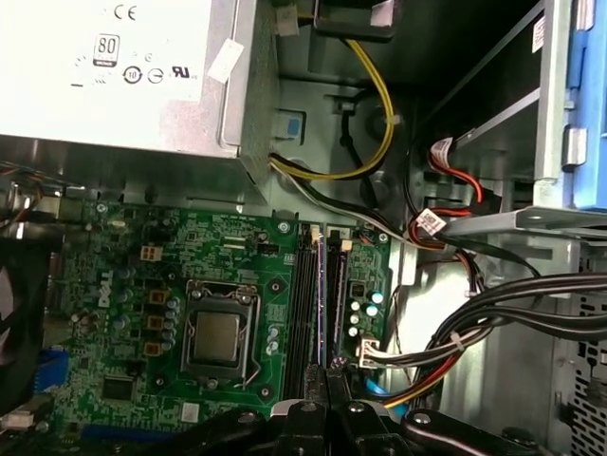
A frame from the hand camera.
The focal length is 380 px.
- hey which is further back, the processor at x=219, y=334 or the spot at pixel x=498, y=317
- the processor at x=219, y=334
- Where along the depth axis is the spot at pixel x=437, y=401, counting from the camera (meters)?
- 0.219 m
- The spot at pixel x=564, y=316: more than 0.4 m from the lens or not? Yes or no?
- no
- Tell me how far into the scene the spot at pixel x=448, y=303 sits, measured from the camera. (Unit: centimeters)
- 29.0 cm
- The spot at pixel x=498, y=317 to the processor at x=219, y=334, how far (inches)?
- 7.0 in
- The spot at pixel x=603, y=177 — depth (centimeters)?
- 12.3 cm
